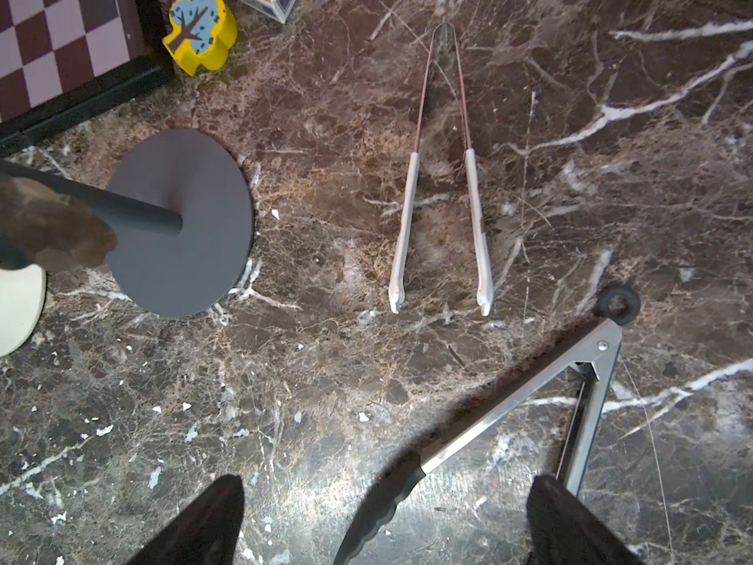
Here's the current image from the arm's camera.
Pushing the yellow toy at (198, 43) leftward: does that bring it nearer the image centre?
No
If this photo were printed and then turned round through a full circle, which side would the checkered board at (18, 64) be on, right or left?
Left
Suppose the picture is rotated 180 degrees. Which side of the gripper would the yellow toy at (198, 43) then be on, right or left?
Right
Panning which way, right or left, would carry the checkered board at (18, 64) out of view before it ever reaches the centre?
Right
